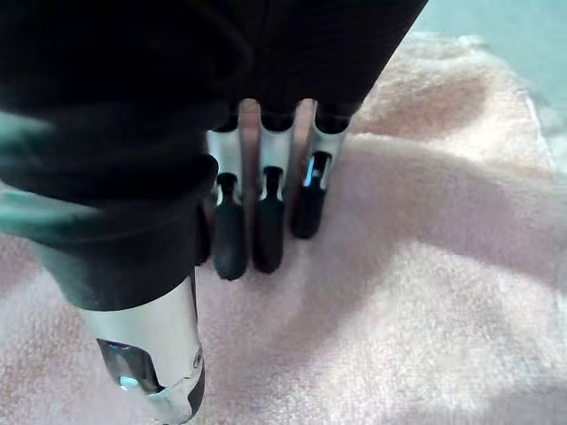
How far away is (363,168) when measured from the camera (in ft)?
0.503

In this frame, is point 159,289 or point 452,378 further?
point 452,378

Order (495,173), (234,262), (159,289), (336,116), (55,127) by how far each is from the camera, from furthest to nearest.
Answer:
(495,173), (234,262), (336,116), (159,289), (55,127)

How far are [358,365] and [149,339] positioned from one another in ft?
0.337

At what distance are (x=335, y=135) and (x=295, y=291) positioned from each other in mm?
77

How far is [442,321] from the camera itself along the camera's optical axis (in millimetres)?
137

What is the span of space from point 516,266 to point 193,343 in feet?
0.566

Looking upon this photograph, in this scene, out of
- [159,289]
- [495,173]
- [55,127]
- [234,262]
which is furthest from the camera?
[495,173]

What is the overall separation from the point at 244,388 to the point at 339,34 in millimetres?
138

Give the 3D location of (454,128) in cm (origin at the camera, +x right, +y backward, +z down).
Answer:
(10.9, -16.4, -5.6)

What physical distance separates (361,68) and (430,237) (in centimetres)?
11.0

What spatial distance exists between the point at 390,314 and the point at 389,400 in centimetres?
3.9

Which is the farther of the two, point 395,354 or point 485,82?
point 485,82

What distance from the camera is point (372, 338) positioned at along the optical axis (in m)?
0.132

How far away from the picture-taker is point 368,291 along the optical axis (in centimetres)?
13.8

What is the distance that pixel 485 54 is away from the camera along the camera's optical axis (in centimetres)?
18.0

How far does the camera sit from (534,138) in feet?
0.546

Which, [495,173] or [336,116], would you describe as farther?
[495,173]

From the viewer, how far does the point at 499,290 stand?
143mm

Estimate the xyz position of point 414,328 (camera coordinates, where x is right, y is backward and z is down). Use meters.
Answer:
(0.069, -0.135, 0.054)

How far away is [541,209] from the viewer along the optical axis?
156 mm

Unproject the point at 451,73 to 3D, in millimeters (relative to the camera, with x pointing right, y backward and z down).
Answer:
(112, -172, -96)

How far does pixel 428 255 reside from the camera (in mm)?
145
